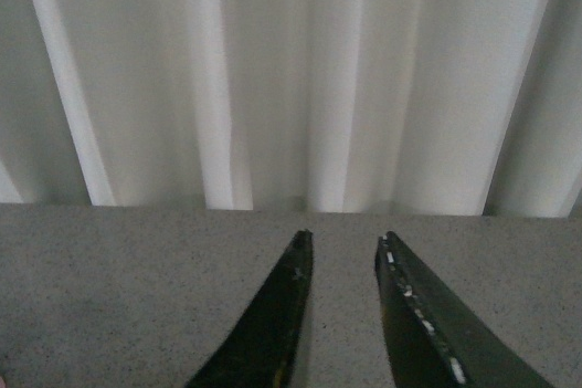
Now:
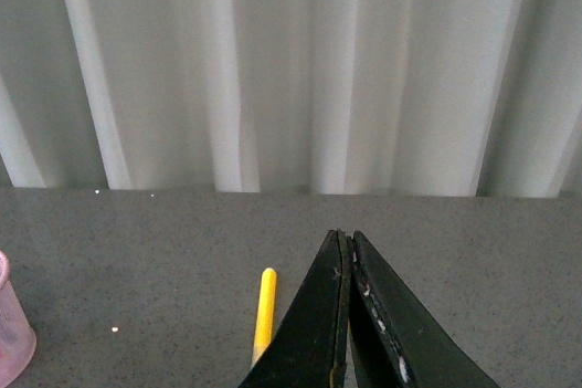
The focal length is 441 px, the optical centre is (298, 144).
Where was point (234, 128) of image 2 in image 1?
[225, 144]
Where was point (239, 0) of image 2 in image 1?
[229, 8]
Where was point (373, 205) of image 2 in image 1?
[374, 225]
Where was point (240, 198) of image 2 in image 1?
[231, 217]
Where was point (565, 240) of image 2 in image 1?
[579, 268]
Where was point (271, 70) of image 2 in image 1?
[265, 81]
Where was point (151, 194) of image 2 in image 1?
[136, 211]
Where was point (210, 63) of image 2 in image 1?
[198, 75]
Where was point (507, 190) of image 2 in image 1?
[516, 210]
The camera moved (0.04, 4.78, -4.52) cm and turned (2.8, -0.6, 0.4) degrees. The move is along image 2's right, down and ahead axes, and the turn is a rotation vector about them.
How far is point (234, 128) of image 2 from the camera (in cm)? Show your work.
Match in image 1: (225, 144)
Lens distortion: small
Without the rotation = (225, 144) rotated by (-2.8, 0.6, -0.4) degrees = (230, 166)
Parallax in y = 166 - 128 = 38 px
Pixels from centre = 166 - 144 = 22 px
Depth = (focal length * move down - pixels from centre * move ahead) / parallax = (441 * 4.78 - 22 * (-4.52)) / 38 = (2107.98 - (-99.44)) / 38 = 2207.42 / 38 = 58.1 cm
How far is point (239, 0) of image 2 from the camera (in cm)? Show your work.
Match in image 1: (229, 8)
Lens distortion: small
Without the rotation = (229, 8) rotated by (-2.8, 0.6, -0.4) degrees = (234, 32)
Parallax in y = 32 - 0 = 32 px
Pixels from centre = 32 - 144 = -112 px
Depth = (focal length * move down - pixels from centre * move ahead) / parallax = (441 * 4.78 - (-112) * (-4.52)) / 32 = (2107.98 - 506.24) / 32 = 1601.74 / 32 = 50.1 cm
